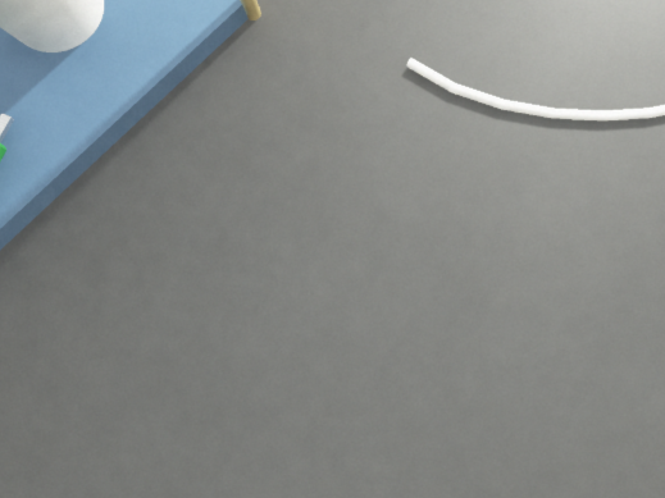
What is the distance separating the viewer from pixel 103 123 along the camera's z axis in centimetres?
46.2

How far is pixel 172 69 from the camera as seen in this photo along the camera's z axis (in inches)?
18.36

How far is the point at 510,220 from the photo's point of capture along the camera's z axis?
43.9 cm

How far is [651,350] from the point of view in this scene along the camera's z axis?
413 millimetres

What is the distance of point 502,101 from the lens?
0.450 meters

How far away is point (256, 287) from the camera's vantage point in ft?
1.465

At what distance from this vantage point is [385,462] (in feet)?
1.362

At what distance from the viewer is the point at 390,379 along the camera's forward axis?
1.396 feet

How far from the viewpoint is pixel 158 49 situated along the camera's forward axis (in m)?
0.470
